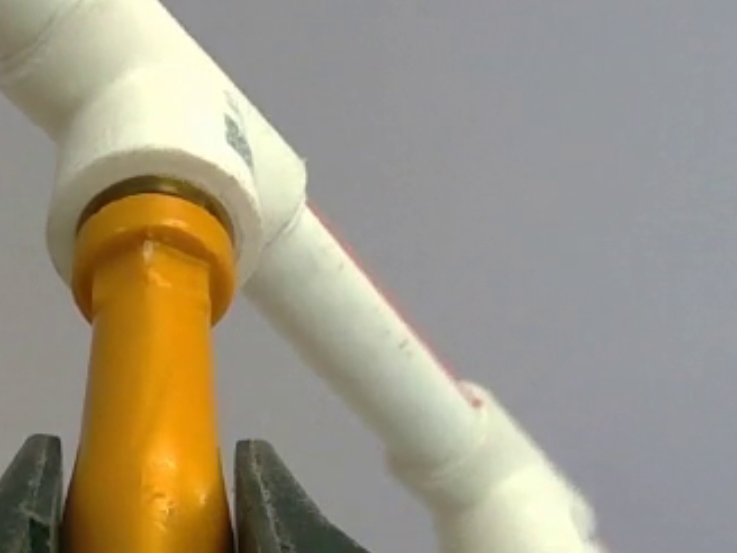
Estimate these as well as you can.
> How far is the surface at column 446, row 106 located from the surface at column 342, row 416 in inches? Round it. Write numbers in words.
Eight inches
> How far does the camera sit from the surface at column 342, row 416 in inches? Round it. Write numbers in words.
Twenty-five inches
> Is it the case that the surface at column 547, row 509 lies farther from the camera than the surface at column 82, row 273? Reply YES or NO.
YES
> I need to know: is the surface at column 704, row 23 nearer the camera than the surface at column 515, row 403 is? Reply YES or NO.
YES
